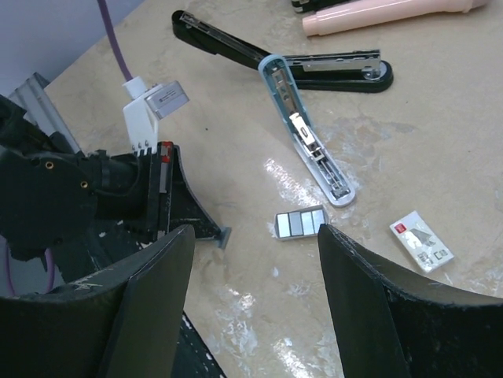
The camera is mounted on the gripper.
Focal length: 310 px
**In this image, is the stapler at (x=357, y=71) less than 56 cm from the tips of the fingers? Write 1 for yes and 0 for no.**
1

